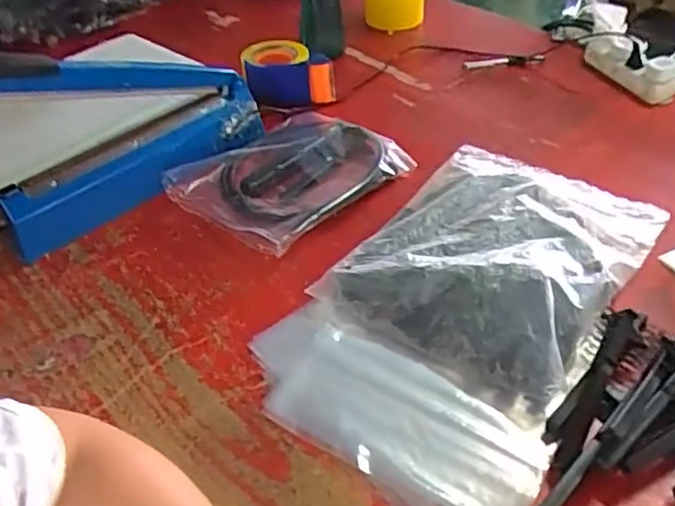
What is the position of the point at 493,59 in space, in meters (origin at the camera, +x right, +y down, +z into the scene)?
(0.281, -0.348, 1.150)

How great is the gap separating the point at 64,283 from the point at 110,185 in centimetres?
14.4

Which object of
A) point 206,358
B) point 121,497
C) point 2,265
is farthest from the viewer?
point 2,265

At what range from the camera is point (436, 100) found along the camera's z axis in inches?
42.04

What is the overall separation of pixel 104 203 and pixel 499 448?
57.5 centimetres

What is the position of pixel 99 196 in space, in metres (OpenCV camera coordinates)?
(-0.312, -0.074, 0.835)

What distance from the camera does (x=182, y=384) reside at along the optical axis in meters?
0.66

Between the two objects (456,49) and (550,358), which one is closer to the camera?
(550,358)

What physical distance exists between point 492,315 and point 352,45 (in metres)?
0.72

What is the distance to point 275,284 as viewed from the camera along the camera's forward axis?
76.7cm

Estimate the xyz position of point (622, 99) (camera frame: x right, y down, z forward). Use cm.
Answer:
(46.6, -25.1, 104.2)

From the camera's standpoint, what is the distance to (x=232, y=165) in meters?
0.90

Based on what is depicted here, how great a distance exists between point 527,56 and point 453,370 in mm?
730

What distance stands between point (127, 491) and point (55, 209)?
0.55 metres

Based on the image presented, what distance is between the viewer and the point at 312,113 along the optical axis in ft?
3.40

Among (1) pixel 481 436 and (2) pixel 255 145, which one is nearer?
(1) pixel 481 436

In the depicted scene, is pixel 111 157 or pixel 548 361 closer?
pixel 548 361

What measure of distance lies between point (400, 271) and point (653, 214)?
1.219 feet

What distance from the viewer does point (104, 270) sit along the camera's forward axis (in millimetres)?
788

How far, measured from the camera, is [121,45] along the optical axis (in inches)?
46.92

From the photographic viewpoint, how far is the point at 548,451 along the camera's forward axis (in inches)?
23.36

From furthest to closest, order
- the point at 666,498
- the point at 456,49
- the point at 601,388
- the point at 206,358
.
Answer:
the point at 456,49, the point at 206,358, the point at 601,388, the point at 666,498

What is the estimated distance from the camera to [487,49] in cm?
118.4
